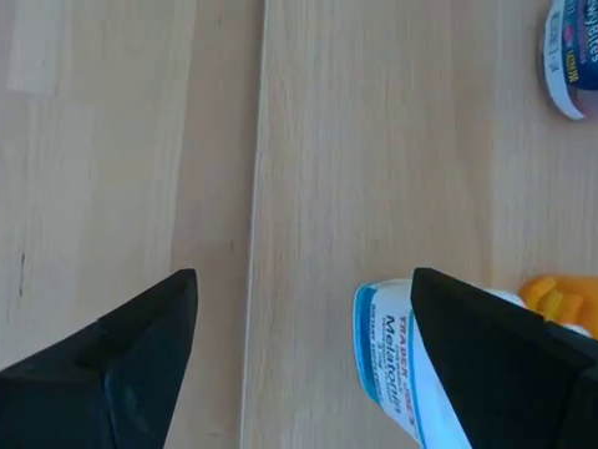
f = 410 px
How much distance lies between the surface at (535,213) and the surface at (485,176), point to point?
29 millimeters

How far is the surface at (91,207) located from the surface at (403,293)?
160 millimeters

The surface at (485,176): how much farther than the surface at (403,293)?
51 millimeters

